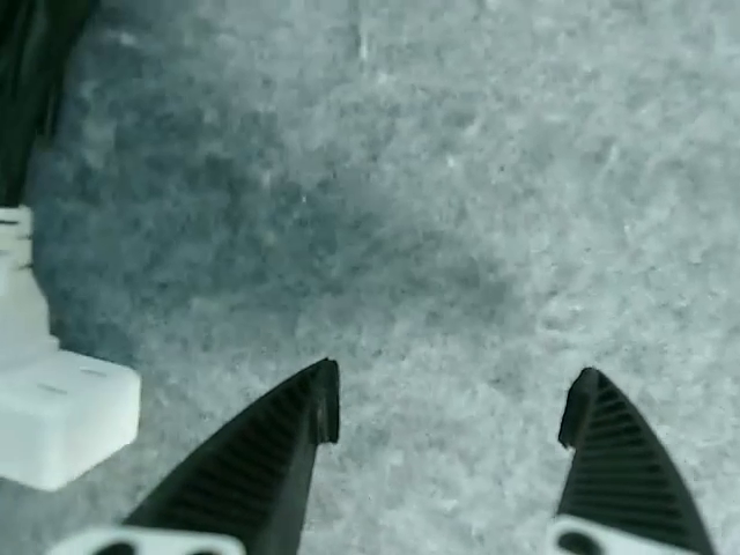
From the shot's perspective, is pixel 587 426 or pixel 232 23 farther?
pixel 232 23

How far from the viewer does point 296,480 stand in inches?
3.74

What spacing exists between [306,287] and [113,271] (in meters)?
0.052

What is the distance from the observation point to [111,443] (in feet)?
0.418

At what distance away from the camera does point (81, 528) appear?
0.150 metres

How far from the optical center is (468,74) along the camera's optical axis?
135 mm

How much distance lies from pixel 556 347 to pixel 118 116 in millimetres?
131

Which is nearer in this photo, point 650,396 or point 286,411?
point 286,411

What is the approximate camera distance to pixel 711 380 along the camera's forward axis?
14.6 cm

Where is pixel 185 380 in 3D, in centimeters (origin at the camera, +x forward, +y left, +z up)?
(14.5, 5.5, -2.8)

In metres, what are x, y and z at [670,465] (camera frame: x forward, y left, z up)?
(0.089, -0.049, -0.032)

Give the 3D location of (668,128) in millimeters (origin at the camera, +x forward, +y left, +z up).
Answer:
(138, -75, 39)

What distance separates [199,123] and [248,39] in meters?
0.024

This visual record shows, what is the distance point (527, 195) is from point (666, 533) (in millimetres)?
86

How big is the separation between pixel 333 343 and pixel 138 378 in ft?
0.168

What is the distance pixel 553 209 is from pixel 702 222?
4.0cm

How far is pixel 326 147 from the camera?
136 millimetres

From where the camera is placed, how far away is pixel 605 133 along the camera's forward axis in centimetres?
13.8

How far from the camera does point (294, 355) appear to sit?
0.144 metres

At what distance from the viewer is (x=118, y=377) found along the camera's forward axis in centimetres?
13.0

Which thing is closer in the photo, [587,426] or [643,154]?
[587,426]
